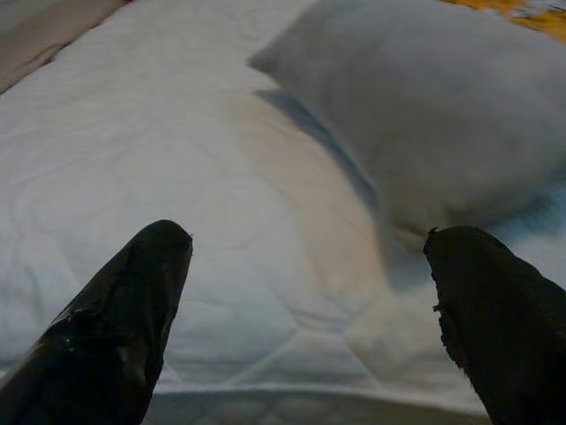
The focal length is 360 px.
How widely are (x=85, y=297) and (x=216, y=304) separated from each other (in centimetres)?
25.7

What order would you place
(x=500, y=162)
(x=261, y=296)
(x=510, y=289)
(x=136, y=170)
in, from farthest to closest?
(x=136, y=170)
(x=261, y=296)
(x=500, y=162)
(x=510, y=289)

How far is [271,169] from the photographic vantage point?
0.42m

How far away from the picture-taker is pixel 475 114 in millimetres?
263

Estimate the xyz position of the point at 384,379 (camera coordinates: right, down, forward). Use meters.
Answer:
(0.084, 0.140, 0.296)

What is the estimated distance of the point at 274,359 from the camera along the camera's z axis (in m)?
0.30

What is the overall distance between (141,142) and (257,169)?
0.573 ft

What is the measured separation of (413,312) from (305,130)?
0.907ft

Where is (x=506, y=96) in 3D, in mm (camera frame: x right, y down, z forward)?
(163, -82, 261)

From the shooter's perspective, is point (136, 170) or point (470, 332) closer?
point (470, 332)

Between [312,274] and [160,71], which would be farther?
[160,71]

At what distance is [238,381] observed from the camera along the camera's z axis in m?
0.31

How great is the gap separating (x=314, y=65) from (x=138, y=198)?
0.837 ft

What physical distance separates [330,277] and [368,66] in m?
0.20

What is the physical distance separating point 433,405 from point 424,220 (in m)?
0.16

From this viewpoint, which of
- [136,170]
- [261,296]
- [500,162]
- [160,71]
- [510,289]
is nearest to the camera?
[510,289]

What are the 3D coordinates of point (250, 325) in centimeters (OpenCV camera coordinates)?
(-2.6, 9.8, 30.4)

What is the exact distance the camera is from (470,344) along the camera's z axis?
0.267 ft

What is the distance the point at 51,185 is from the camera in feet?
1.37

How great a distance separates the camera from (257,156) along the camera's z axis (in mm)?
443

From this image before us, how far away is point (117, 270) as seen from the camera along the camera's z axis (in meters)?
0.07

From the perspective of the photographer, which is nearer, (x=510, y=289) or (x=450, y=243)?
(x=510, y=289)

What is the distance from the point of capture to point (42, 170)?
1.452ft
